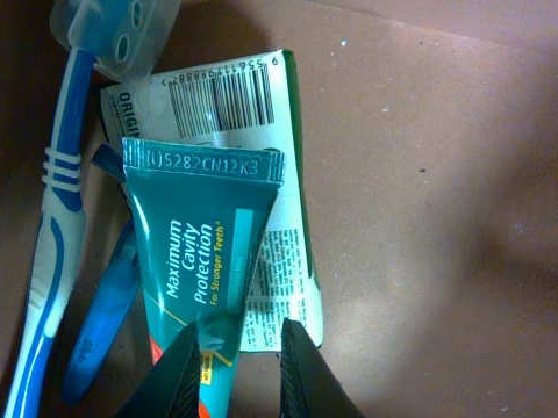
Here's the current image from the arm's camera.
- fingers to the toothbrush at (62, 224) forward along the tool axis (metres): 0.01
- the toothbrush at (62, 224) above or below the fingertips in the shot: above
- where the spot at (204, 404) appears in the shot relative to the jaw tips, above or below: below
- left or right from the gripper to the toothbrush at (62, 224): left
